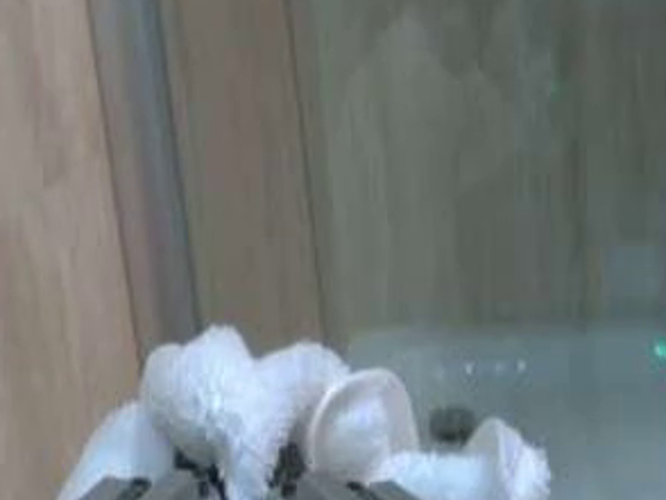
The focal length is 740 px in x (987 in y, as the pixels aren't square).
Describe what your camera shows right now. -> A bunched-up, fluffy white fabric item is at the gripper at the bottom of the view, in front of a light brown wood-look surface and a greyish, glassy-looking panel with faint reflections.
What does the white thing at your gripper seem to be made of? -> It seems to be made of soft, fluffy fabric.
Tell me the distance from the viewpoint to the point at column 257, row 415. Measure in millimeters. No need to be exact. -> 176 mm
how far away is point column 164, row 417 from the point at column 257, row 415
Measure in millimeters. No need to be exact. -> 23 mm
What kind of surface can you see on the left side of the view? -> A light brown, wood-look surface
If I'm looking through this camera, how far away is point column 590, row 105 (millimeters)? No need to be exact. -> 482 mm
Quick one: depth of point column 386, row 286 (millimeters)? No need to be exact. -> 528 mm
